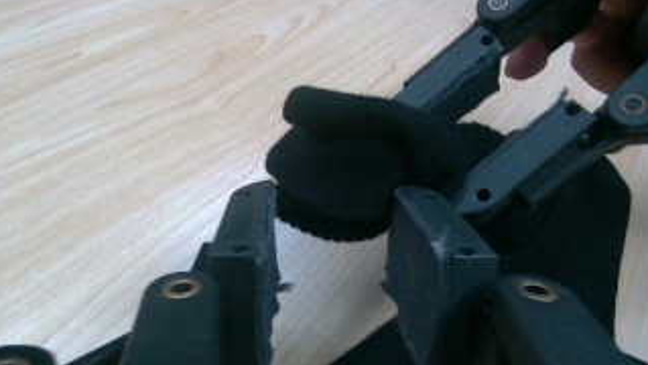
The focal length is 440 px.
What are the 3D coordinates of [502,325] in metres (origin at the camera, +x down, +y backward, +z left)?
(0.021, -0.065, -0.026)

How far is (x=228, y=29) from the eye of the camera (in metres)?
0.344

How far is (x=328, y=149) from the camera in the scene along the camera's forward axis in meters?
0.120

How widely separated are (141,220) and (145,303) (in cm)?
15.2

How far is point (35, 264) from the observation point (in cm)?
18.0

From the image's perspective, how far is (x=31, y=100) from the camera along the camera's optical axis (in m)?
0.249

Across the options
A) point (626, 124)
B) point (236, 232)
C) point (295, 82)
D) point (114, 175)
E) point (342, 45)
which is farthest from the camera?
point (342, 45)

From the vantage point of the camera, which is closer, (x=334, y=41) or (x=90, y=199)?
(x=90, y=199)

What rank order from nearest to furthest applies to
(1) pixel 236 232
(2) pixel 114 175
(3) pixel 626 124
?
1. (1) pixel 236 232
2. (3) pixel 626 124
3. (2) pixel 114 175

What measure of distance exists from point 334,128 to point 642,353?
0.637ft

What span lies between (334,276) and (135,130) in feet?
0.464

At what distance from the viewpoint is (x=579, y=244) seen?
24.6 cm

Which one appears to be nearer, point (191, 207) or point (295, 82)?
point (191, 207)

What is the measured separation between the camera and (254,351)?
0.077m

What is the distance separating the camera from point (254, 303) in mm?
75

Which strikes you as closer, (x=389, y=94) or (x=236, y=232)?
(x=236, y=232)

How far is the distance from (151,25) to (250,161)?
0.161m

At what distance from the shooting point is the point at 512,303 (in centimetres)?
6.6

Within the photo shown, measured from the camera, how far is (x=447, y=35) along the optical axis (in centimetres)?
40.3

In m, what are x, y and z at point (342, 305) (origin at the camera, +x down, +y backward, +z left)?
(0.055, -0.196, -0.008)

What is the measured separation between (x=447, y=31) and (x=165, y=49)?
0.810 ft

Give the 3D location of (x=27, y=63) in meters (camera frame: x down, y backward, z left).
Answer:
(-0.076, -0.271, 0.190)

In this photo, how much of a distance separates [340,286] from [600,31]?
0.142m
